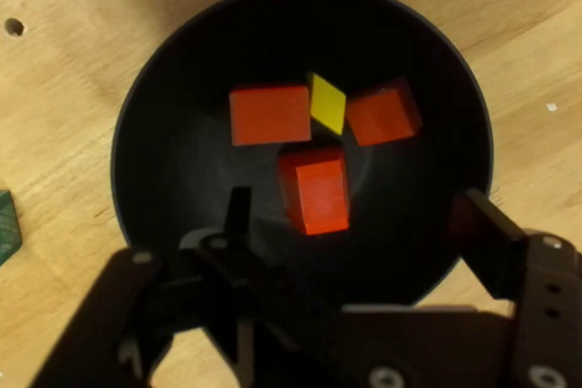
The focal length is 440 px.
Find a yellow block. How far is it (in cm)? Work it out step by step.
Location: (328, 105)
Edges: (311, 104), (345, 104)
Size in the image = 345 - 311 = 34 px
True size: about 1.7 cm
Distance = focal length * true size / size in the image = 440 * 1.7 / 34 = 22.0 cm
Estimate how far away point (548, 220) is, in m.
0.285
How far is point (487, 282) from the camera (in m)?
0.139
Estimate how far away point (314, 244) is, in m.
0.272
